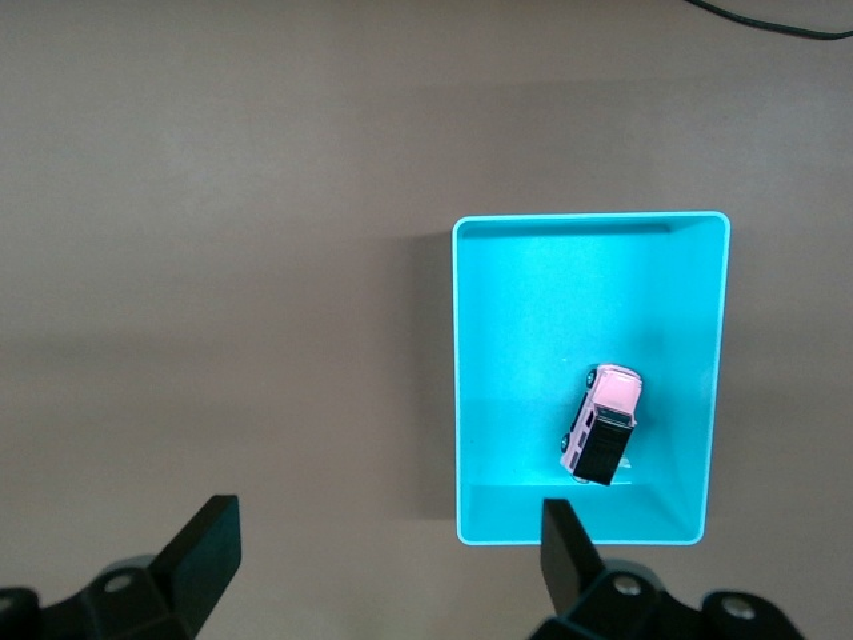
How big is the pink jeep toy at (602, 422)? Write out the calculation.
Physical size ≈ 13.3 cm
Edges: (580, 481), (624, 366)
Apparent size = sqrt((624 - 580)^2 + (481 - 366)^2) = 123 px
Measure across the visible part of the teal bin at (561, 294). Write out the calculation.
Physical size ≈ 26.2 cm
Edges: (456, 378), (717, 378)
Apparent size = 717 - 456 = 261 px
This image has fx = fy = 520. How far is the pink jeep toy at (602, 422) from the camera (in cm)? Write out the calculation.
Distance from the camera = focal length * physical size / apparent size = 520 * 13.3 / 123 = 56.2 cm
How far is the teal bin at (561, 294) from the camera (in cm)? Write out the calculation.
Distance from the camera = focal length * physical size / apparent size = 520 * 26.2 / 261 = 52.2 cm
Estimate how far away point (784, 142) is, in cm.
52.7
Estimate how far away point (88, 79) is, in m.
0.544
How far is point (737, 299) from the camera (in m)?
0.558
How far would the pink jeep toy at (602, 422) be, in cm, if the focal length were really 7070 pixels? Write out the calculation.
Distance from the camera = focal length * physical size / apparent size = 7070 * 13.3 / 123 = 764.5 cm
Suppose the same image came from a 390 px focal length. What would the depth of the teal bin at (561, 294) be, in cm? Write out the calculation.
Distance from the camera = focal length * physical size / apparent size = 390 * 26.2 / 261 = 39.1 cm
